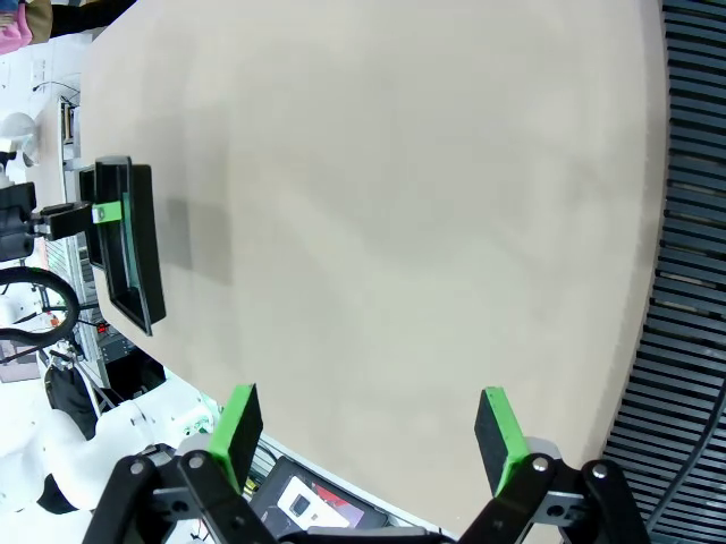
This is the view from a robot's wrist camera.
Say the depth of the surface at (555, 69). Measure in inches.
7.7
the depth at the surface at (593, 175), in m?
0.201
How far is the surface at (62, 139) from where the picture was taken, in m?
1.234
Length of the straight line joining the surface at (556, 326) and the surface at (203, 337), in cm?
42.9
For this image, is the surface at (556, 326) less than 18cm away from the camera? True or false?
false
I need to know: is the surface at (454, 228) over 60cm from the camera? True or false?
false
